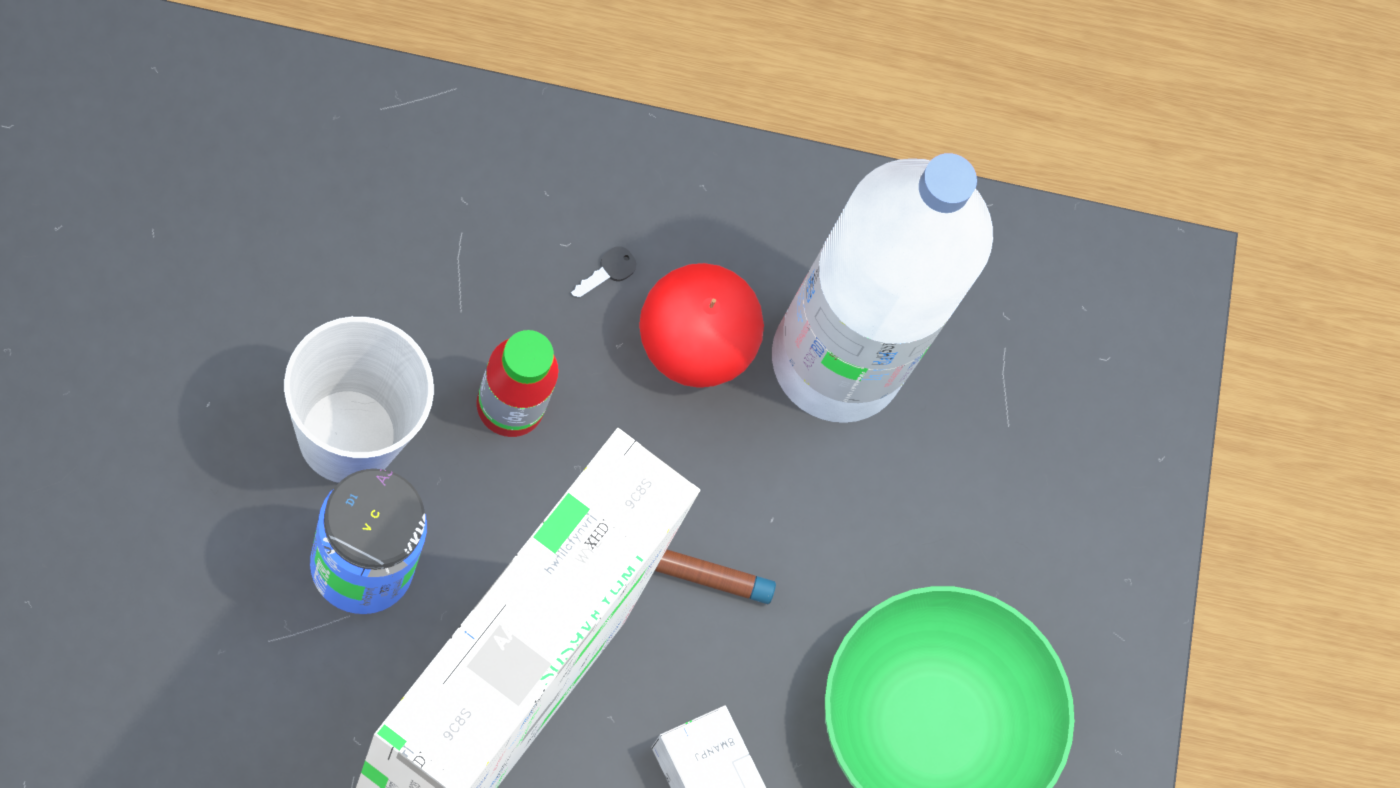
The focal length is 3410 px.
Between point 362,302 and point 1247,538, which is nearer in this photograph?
point 362,302

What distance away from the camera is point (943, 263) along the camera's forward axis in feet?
6.411

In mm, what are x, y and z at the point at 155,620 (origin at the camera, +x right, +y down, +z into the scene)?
(-331, 138, 2074)

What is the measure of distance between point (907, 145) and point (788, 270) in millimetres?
900

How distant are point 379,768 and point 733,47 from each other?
137.8cm

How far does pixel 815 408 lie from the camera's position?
7.132 ft

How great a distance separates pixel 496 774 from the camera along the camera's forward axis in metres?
1.954

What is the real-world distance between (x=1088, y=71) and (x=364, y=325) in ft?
4.114

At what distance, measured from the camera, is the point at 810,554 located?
2.157m

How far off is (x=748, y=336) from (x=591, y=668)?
229 mm

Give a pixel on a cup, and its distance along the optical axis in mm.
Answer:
[356,395], 2136 mm

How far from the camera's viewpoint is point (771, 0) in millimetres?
3118

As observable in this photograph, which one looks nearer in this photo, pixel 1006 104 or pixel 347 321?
pixel 347 321

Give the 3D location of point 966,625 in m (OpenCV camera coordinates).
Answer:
(0.167, 0.145, 2.138)

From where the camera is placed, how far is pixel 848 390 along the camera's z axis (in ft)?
6.986

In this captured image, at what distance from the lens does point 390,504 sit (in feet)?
6.579

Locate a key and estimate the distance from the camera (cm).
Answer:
(608,270), 219.1 cm

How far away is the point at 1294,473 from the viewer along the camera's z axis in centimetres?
305.5

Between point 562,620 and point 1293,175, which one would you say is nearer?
point 562,620
